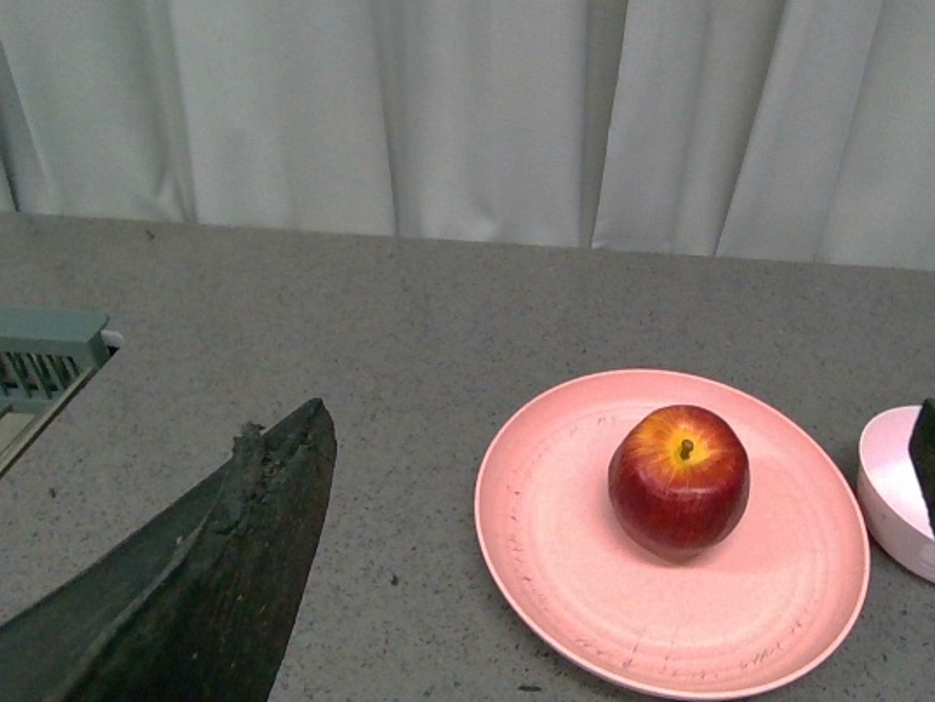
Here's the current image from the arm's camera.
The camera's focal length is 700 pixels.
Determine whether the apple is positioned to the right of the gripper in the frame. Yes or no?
Yes.
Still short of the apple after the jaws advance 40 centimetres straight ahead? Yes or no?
No.
